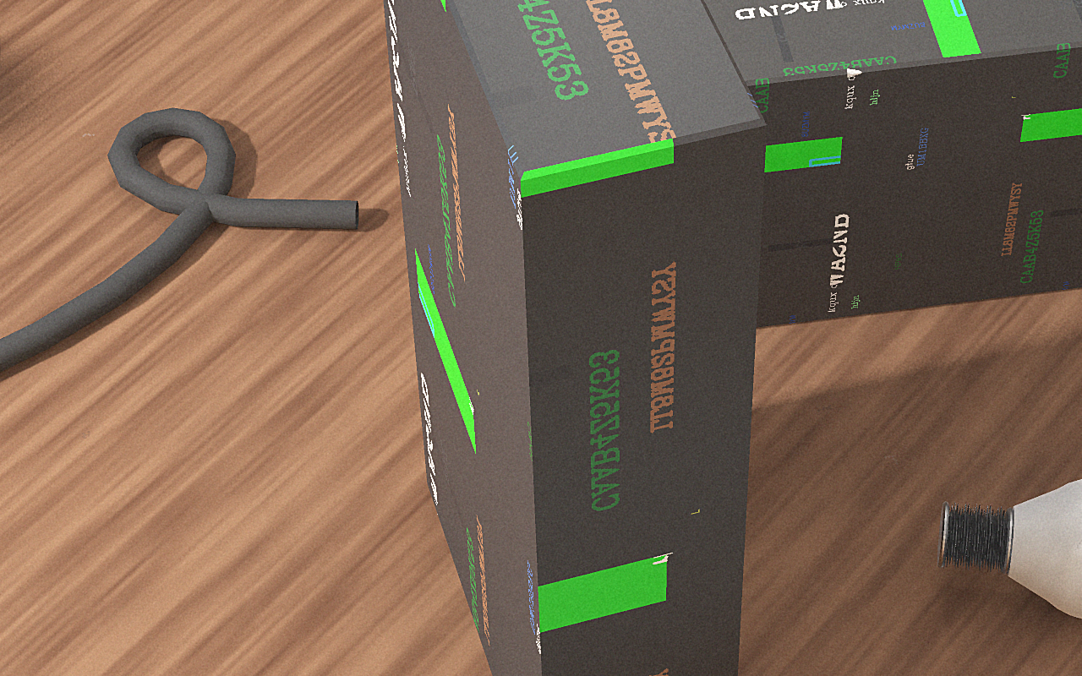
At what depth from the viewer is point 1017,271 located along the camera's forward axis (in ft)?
1.951

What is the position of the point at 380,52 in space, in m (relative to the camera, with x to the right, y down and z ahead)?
(-0.039, -0.070, 0.660)

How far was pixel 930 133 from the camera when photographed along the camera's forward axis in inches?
21.97

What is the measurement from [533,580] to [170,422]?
155mm

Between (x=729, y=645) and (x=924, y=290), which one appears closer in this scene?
(x=729, y=645)

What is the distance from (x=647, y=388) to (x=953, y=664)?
0.146 meters

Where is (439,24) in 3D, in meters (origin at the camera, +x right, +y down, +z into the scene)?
(-0.016, -0.048, 0.415)

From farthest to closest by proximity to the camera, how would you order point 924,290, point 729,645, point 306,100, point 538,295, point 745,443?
point 306,100, point 924,290, point 729,645, point 745,443, point 538,295

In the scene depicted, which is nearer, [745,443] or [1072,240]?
[745,443]

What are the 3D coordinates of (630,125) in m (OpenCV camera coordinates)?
(0.013, -0.030, 0.383)

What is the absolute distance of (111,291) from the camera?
23.66 inches

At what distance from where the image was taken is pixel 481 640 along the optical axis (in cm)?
54.1

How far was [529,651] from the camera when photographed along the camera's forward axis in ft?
1.567

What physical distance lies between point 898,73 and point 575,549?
0.148 metres

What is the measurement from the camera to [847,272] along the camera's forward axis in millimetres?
587

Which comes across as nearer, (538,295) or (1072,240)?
(538,295)

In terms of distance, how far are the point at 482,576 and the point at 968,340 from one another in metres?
0.138

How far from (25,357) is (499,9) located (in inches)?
8.93

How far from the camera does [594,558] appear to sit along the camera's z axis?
0.448 meters

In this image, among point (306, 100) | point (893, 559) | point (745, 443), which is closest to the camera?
point (745, 443)

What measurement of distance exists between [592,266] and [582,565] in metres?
0.073

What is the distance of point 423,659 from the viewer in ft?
1.774

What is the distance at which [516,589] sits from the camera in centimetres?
47.6
